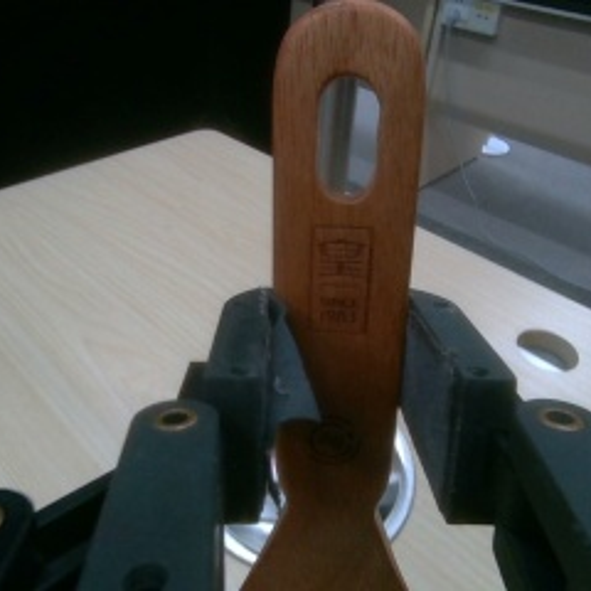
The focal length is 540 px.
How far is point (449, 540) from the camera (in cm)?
31.4
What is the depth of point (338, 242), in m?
0.09
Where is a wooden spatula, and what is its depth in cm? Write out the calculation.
Location: (341, 232)
Edge pixels: (279, 294), (405, 299)
Size in pixels = √((405 − 279)² + (299 − 294)²) = 126 px
Real size ≈ 2.2 cm
Depth = focal length × real size ÷ size in pixels = 540 × 2.2 ÷ 126 = 9.4 cm
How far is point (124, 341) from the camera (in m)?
0.43
